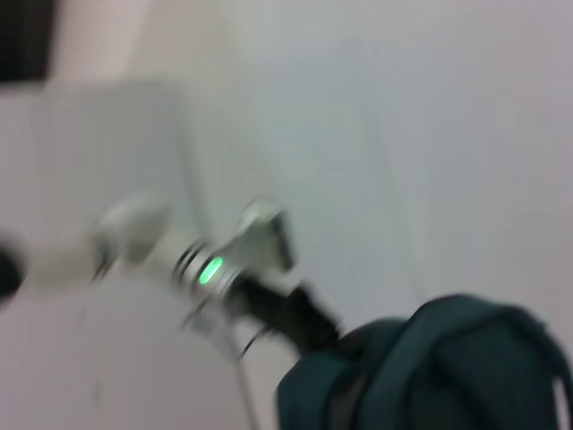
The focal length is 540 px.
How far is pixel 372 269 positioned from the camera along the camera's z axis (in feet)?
2.869

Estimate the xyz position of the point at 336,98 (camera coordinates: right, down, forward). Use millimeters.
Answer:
(71, -191, 876)

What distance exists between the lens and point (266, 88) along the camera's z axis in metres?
1.051

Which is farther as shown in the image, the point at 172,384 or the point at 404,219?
the point at 172,384

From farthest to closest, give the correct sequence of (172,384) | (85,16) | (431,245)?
(85,16) > (172,384) > (431,245)

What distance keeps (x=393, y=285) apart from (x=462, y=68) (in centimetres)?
34.1

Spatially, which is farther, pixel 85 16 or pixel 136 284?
pixel 85 16

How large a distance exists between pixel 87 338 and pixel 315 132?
32.66 inches

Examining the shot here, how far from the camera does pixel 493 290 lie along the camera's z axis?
27.08 inches

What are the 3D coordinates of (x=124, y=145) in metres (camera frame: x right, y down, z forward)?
(-0.459, -0.195, 1.493)

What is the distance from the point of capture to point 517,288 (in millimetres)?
659

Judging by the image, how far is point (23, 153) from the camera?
1.409m

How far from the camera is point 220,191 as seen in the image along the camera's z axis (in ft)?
4.310

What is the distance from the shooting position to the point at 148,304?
1.429 meters

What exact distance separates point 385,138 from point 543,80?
0.835 ft

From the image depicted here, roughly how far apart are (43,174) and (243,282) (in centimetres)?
109.8

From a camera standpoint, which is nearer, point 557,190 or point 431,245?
point 557,190

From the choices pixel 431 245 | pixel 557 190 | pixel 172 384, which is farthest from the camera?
pixel 172 384

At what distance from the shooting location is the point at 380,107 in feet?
2.598

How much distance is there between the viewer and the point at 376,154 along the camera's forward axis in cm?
81.8

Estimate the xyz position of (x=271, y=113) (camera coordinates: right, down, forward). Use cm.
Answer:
(-4.0, -20.1, 105.1)

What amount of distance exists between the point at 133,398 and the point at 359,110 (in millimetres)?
949

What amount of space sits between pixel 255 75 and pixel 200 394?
0.821 metres
